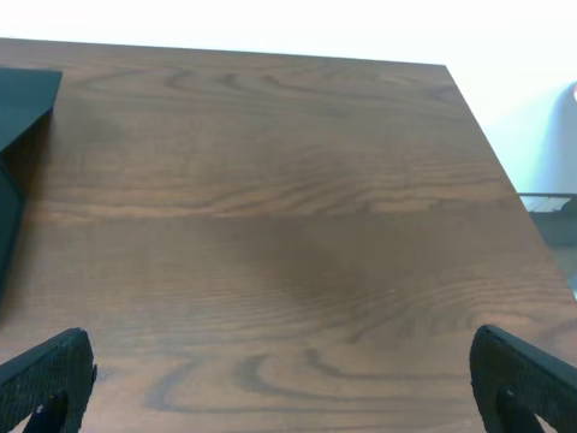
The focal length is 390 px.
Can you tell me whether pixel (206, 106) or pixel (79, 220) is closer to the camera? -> pixel (79, 220)
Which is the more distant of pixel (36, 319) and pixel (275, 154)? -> pixel (275, 154)
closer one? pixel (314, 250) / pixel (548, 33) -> pixel (314, 250)
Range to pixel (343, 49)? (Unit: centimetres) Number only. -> 74.1
